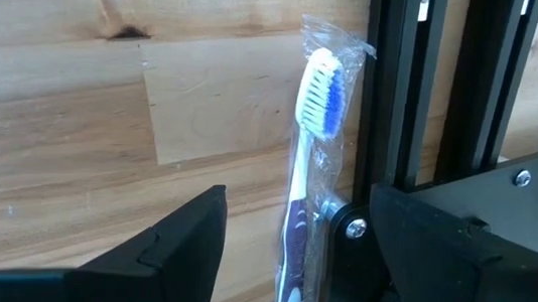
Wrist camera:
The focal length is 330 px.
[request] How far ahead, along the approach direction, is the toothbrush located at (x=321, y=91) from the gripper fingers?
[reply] 19 mm
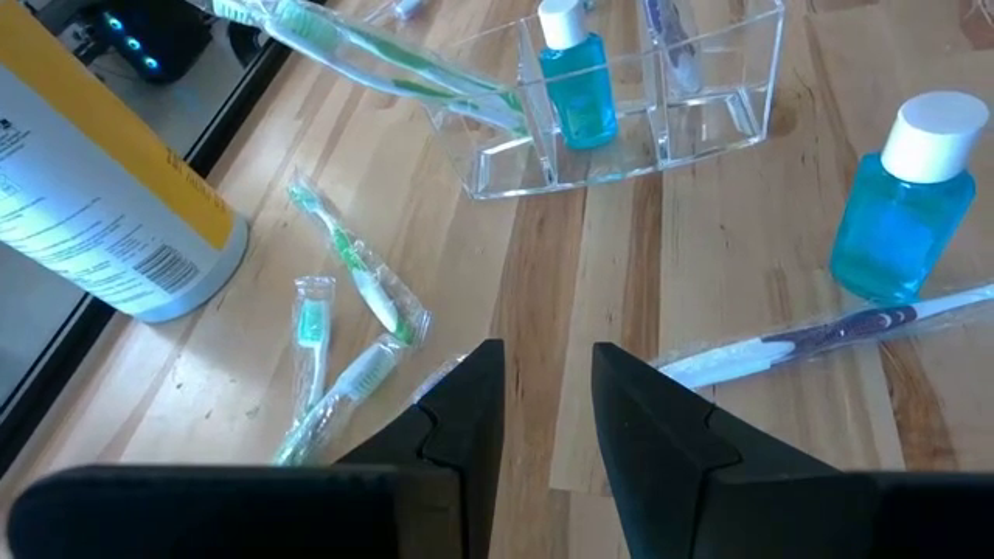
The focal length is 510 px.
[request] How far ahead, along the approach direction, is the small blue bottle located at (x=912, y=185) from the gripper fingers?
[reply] 81 mm
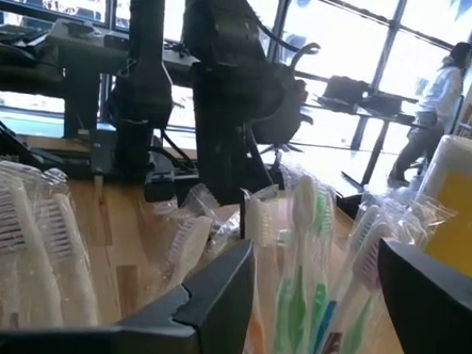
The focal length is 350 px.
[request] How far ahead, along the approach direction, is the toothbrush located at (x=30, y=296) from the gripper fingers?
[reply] 22 mm
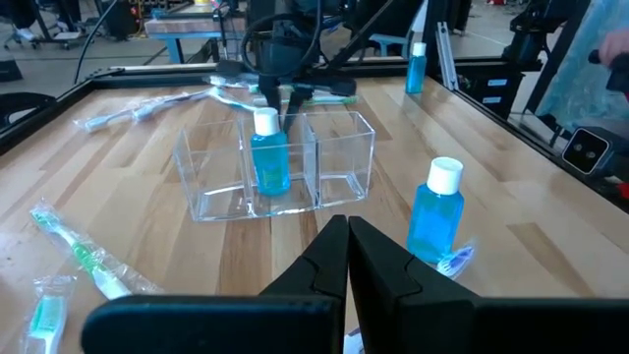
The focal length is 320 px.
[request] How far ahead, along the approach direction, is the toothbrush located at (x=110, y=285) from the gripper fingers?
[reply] 129 mm
